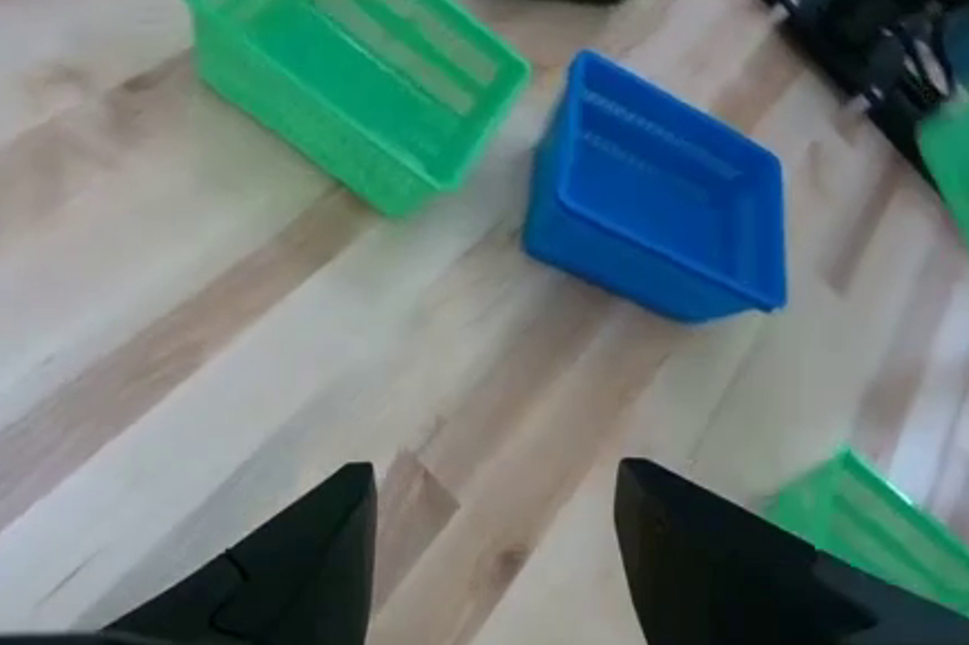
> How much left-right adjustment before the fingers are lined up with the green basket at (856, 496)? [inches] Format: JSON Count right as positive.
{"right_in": 9.4}
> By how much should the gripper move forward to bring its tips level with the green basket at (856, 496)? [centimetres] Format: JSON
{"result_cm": 27.2}
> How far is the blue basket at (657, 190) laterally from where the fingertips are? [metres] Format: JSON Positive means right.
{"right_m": 0.138}
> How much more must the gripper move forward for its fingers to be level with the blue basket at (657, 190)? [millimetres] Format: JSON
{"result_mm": 387}
